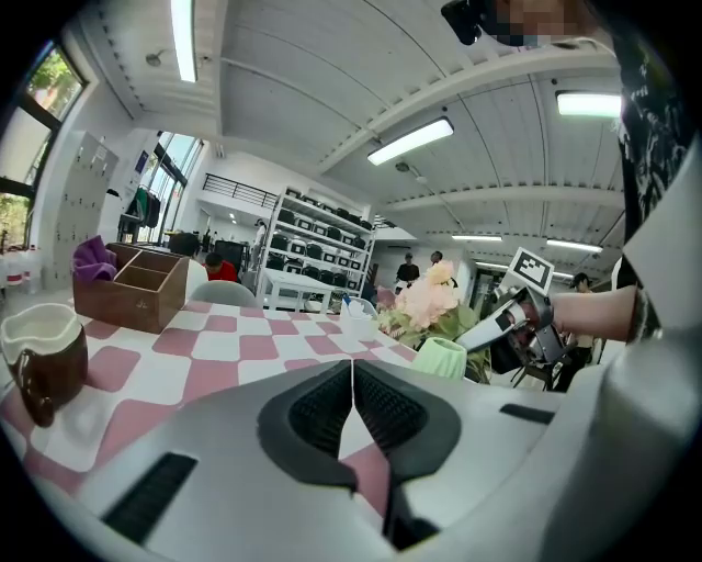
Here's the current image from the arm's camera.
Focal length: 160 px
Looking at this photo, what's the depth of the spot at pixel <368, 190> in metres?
3.51

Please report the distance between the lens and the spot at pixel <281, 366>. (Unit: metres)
0.23

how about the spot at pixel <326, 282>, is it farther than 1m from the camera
Yes

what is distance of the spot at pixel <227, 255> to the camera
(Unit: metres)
2.32

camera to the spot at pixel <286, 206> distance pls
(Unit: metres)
2.67

